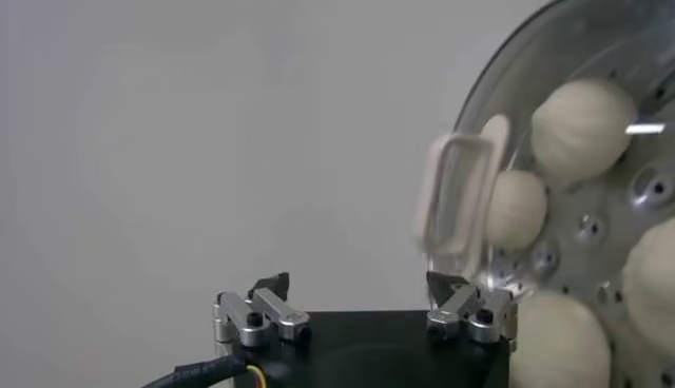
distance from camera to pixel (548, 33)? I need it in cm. 26.6 centimeters.
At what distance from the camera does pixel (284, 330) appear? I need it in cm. 15.6 centimeters.
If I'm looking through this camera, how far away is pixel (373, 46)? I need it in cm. 57.7 centimeters.
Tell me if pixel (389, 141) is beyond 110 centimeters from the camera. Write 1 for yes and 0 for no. 0
